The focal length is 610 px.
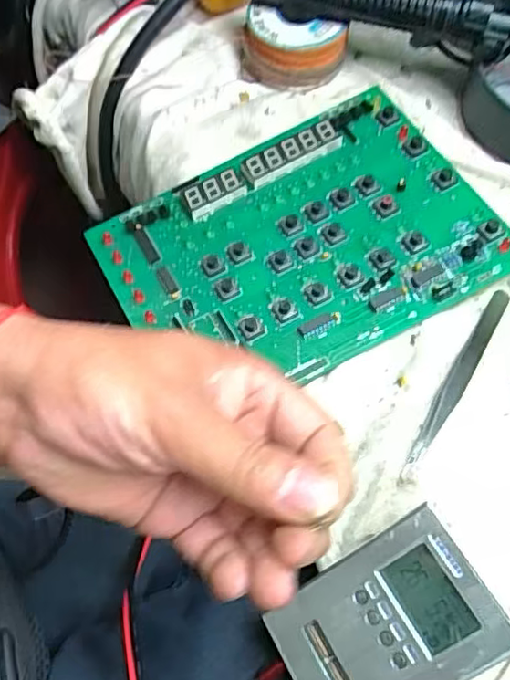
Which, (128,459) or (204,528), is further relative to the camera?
(204,528)

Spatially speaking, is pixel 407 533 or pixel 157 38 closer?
pixel 407 533

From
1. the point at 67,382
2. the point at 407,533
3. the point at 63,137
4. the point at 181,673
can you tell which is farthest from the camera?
the point at 63,137

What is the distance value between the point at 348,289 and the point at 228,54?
203 millimetres

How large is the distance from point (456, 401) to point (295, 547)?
0.531 feet

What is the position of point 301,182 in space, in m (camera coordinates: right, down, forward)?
(0.028, -0.098, 0.394)

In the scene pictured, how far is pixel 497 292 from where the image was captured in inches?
14.46

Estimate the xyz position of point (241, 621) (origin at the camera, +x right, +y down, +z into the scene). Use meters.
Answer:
(-0.008, 0.157, 0.337)

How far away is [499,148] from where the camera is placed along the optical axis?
41.3cm

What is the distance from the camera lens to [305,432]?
0.772ft

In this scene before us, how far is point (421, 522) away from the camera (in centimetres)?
28.3

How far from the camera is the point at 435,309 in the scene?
0.353m

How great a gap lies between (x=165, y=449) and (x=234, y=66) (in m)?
0.325

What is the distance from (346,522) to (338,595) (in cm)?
4.1

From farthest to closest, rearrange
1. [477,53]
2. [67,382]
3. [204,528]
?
[477,53] > [204,528] > [67,382]

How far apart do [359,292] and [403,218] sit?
5.7cm

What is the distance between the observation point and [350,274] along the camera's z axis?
360 mm

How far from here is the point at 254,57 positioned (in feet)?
1.409

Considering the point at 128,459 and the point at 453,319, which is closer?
the point at 128,459

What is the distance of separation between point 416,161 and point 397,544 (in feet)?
0.765

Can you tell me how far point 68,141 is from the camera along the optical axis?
18.34 inches

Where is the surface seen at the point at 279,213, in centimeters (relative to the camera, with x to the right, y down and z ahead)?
(1.4, -7.8, 38.7)

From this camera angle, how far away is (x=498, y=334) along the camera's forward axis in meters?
0.356
